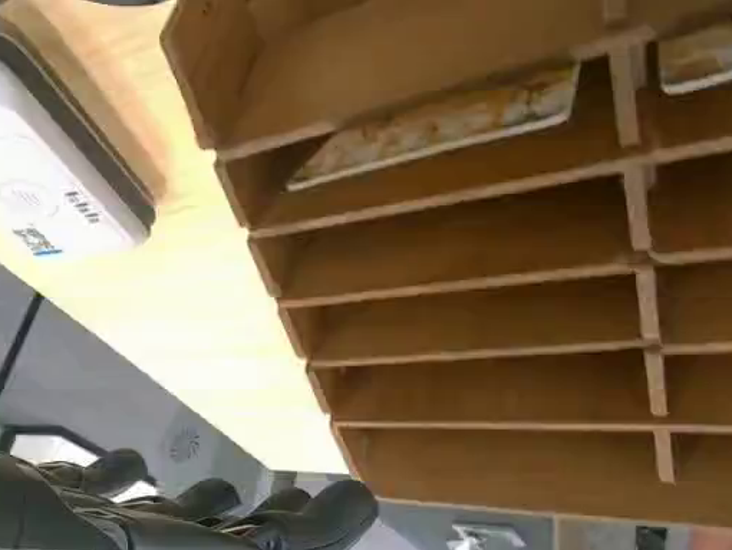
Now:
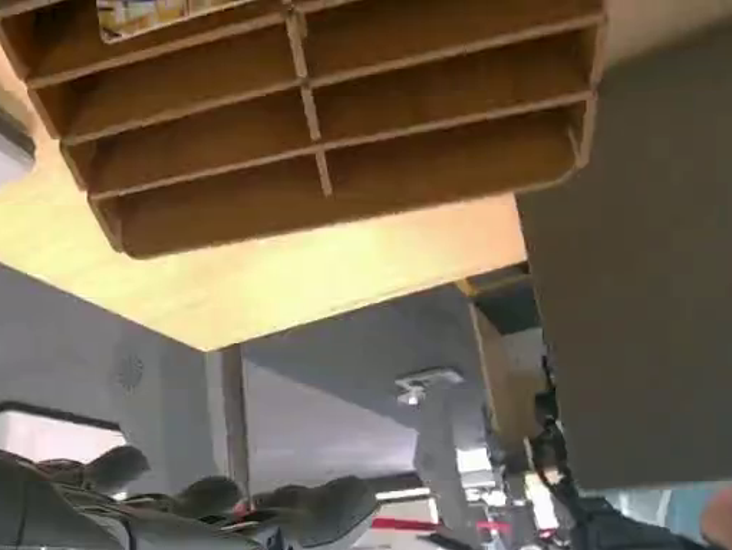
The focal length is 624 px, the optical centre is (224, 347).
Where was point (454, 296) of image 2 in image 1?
hidden
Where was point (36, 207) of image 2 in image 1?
[135, 280]
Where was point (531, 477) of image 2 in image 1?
out of view
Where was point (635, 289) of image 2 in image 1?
out of view
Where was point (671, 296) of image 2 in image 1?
out of view
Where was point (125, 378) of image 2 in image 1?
[177, 453]
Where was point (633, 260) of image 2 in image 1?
out of view
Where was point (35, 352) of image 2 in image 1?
[98, 389]
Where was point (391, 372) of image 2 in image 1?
[449, 515]
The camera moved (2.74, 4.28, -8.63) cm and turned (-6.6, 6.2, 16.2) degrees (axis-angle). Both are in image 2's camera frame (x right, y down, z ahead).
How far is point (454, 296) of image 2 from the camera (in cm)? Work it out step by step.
Match in image 1: hidden, so can't triangulate
Depth by eye ≈ 258.3 cm
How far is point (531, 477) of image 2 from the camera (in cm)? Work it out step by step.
Match in image 1: out of view, so can't triangulate
Depth by eye ≈ 198.1 cm
